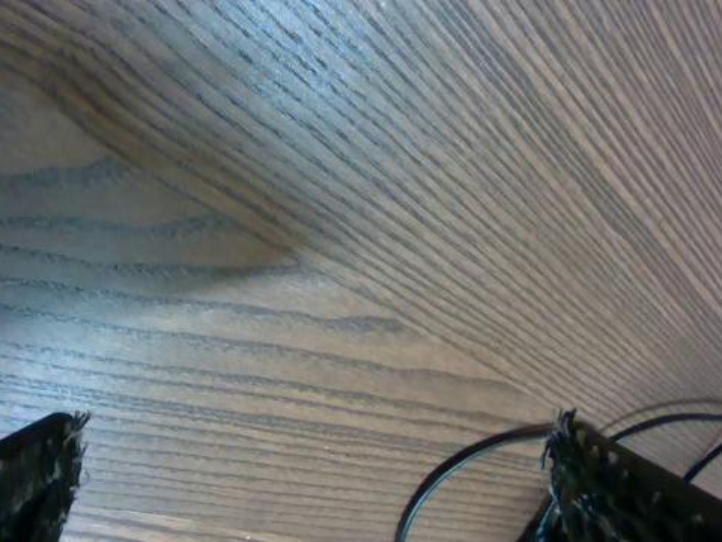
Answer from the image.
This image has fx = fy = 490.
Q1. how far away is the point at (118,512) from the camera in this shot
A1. Looks like 17.9 cm.

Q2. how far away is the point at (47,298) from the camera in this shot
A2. Looks like 13.1 cm.

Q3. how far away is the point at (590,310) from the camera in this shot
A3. Looks like 24.1 cm.

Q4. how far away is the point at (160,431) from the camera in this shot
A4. Looks like 16.9 cm.

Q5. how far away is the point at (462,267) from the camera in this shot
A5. Looks like 19.2 cm.

